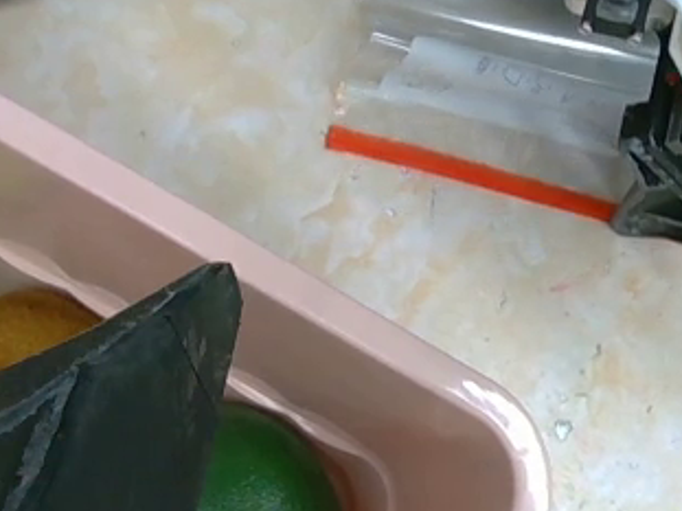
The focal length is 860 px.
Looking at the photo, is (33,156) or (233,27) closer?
(33,156)

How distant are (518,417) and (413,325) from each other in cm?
15.7

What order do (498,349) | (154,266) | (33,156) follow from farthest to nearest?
(498,349) > (154,266) > (33,156)

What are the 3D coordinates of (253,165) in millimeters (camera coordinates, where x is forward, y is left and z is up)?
(400, 39, 41)

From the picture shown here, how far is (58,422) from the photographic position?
97 millimetres

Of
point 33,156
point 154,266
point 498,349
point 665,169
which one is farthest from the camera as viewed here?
point 498,349

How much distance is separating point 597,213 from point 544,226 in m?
0.032

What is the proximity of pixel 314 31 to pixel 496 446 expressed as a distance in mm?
255

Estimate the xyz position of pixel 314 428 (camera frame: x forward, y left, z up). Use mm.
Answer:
(328, 9, -63)

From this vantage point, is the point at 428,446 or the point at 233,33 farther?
the point at 233,33

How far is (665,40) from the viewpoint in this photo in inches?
11.78

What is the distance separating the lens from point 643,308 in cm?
42.0

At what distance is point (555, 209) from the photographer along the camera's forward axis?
426mm

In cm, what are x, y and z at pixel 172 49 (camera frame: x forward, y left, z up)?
(40.7, 7.7, 9.6)

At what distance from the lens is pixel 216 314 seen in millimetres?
147

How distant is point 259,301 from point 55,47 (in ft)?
0.698

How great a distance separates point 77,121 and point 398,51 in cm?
15.4

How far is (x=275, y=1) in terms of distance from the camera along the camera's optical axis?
1.395 feet

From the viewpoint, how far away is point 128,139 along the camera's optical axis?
0.391m

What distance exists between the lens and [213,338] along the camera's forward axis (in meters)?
0.146

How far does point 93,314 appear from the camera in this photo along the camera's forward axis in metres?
0.321

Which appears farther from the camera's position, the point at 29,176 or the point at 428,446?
the point at 428,446

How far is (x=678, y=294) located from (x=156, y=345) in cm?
36.4
